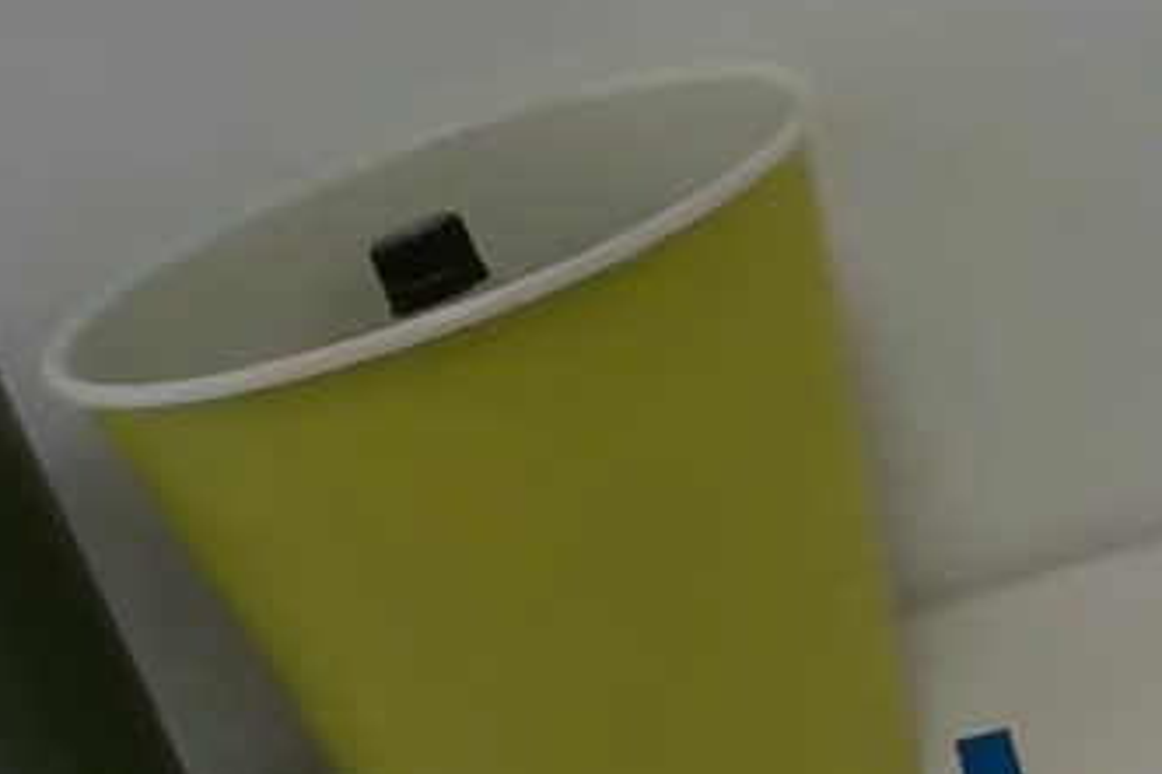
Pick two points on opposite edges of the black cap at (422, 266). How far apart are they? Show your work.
True size ≈ 3.1 cm
Edge pixels: (382, 283), (473, 245)
Size in the image = sqrt((473 - 382)^2 + (283 - 245)^2) = 99 px
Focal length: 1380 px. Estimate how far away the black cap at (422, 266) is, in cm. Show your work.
Distance = focal length * true size / size in the image = 1380 * 3.1 / 99 = 43.2 cm
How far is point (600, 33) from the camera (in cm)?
43.0
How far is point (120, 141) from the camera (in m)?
0.428
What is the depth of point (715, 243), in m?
0.298
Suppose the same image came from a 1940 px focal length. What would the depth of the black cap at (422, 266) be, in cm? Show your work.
Distance = focal length * true size / size in the image = 1940 * 3.1 / 99 = 60.7 cm
